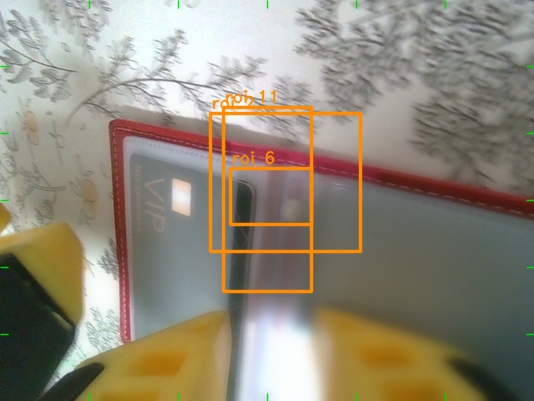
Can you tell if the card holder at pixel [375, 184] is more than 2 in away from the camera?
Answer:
yes
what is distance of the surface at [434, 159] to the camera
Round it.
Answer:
The depth of the surface at [434, 159] is 3 in.
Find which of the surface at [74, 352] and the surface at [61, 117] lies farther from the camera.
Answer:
For the surface at [74, 352] versus the surface at [61, 117], the deeper object is the surface at [74, 352].
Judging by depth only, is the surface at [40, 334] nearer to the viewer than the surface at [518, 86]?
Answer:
no
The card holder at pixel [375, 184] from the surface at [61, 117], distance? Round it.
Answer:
The Euclidean distance from the card holder at pixel [375, 184] to the surface at [61, 117] measures 6 in.
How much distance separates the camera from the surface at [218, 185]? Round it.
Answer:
The camera is separated from the surface at [218, 185] by 4 in.
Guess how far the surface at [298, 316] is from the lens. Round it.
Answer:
The camera sees the surface at [298, 316] at a depth of 4 in.
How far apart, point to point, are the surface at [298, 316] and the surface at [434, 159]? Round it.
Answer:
The distance of the surface at [298, 316] from the surface at [434, 159] is about 2 in.
